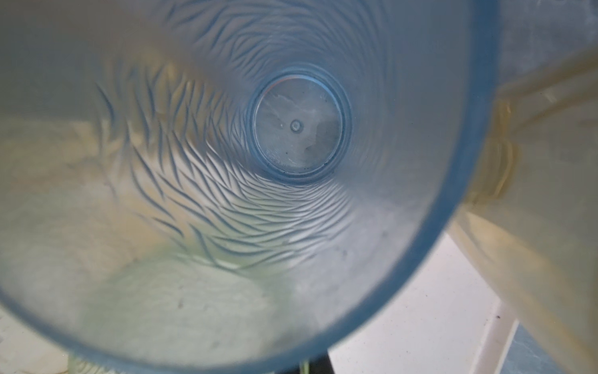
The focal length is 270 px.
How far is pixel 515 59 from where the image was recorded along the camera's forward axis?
149 millimetres

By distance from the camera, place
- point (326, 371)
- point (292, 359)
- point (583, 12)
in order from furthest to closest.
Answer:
point (583, 12), point (326, 371), point (292, 359)

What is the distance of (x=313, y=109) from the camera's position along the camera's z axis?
166 mm

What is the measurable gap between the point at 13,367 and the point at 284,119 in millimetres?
177

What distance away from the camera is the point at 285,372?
68mm

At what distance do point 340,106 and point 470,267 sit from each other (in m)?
0.125

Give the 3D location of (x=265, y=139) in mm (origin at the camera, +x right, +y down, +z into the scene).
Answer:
(-21, -28, 172)

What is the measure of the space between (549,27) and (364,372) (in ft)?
0.753

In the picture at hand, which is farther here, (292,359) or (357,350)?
(357,350)

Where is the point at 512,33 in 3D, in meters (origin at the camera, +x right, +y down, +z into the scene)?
(0.119, -0.079, 0.147)

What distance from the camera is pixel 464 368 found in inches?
6.98

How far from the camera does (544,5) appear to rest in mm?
143

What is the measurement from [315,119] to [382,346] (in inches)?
5.99

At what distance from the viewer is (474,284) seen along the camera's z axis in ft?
0.549

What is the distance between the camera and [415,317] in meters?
0.176

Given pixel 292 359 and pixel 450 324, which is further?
pixel 450 324

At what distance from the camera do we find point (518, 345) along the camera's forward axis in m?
0.173

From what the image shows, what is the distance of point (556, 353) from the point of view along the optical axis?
16.5 centimetres

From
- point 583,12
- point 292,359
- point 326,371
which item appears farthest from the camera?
point 583,12

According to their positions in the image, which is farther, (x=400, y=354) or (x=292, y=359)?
(x=400, y=354)

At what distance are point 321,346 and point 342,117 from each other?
14.0cm

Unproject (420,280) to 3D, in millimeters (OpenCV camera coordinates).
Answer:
(80, 58, 172)
